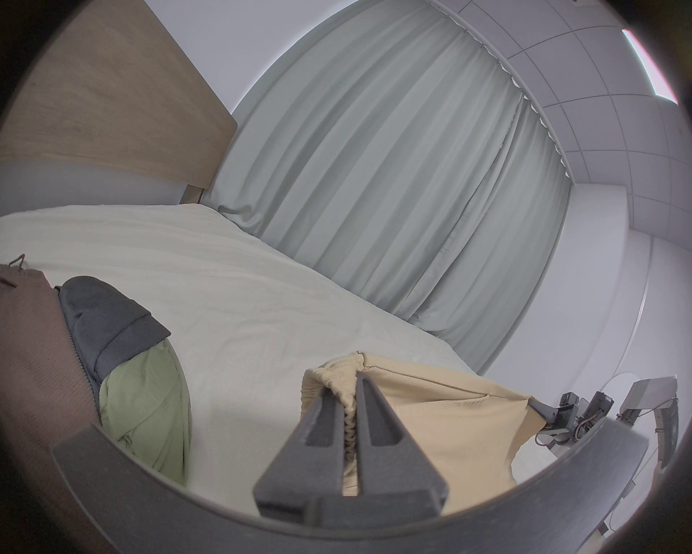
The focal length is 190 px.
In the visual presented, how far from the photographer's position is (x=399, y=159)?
95.0cm

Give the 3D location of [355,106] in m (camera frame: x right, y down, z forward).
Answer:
(0.055, -0.941, 0.806)

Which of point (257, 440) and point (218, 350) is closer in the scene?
point (257, 440)

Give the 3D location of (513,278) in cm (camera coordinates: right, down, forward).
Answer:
(151.0, 0.4, 134.1)

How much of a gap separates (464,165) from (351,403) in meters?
1.473

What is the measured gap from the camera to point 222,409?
0.158 metres

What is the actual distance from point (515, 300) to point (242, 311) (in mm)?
2130

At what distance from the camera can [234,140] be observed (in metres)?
0.727

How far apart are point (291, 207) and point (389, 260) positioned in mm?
653

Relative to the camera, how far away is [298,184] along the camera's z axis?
0.908 m

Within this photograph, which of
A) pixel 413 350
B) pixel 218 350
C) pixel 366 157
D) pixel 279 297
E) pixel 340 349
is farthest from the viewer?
pixel 366 157

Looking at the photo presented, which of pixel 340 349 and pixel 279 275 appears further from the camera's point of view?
pixel 279 275

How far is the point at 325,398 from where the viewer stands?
0.064m

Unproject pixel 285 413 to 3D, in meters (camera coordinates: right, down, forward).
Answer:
(-0.079, 0.176, 0.203)

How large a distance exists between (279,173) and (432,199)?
919 mm

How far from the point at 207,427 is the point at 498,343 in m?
2.217

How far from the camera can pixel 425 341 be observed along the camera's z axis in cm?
102.0

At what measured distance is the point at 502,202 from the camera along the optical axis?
111.7 centimetres

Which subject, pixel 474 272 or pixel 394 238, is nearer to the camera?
pixel 394 238

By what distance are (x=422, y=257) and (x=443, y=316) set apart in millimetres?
492

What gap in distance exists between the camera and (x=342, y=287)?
3.546ft

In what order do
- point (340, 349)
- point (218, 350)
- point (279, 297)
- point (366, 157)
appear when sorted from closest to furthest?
point (218, 350)
point (340, 349)
point (279, 297)
point (366, 157)

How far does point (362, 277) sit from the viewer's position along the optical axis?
113.9cm
